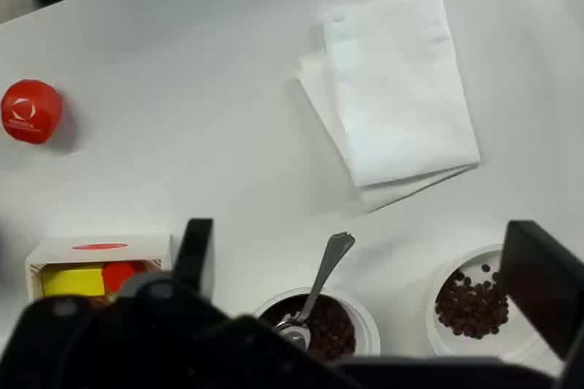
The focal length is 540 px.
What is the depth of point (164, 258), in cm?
53.1
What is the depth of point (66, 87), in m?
0.532
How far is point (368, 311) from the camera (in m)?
0.609
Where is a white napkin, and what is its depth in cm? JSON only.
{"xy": [398, 91], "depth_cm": 54.5}
